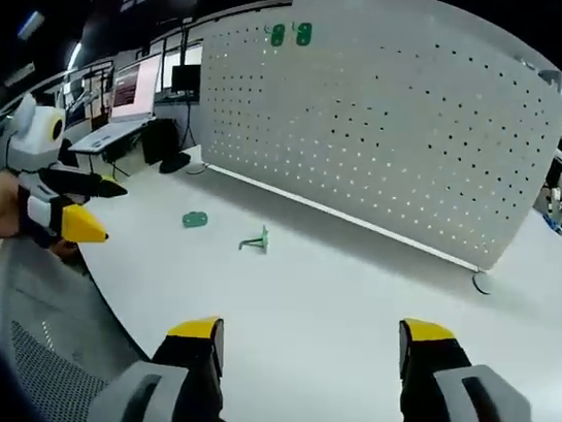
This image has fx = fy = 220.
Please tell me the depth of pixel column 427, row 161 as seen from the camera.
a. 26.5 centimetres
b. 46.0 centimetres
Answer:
a. 26.5 centimetres
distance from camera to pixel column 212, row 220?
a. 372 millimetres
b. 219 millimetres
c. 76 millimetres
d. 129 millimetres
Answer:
a. 372 millimetres
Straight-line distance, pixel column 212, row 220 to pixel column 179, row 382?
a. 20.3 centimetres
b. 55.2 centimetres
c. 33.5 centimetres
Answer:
c. 33.5 centimetres
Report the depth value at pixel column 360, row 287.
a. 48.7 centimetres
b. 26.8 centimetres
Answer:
b. 26.8 centimetres
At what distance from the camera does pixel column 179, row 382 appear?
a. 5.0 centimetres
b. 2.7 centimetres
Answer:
a. 5.0 centimetres
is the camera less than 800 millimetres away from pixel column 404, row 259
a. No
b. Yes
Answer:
b. Yes
